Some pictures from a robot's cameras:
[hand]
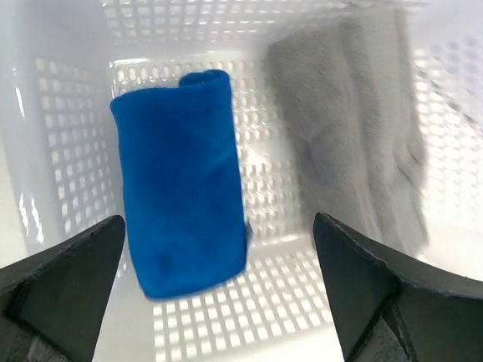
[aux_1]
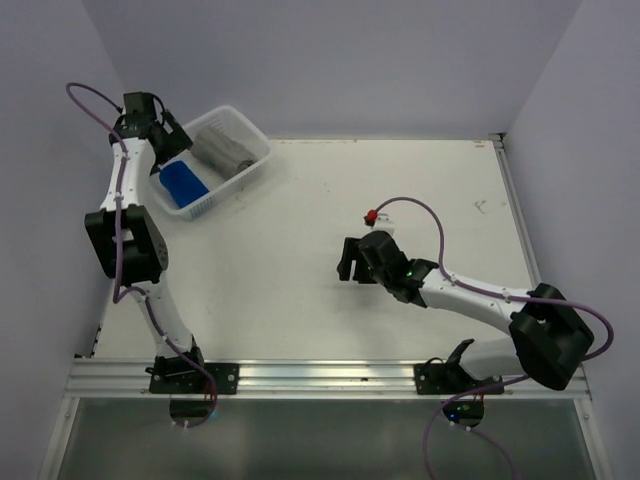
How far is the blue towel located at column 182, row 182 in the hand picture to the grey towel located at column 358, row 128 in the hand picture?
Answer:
13.6 cm
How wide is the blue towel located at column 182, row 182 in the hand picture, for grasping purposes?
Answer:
8.6 cm
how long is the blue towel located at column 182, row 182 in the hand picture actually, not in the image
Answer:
15.1 cm
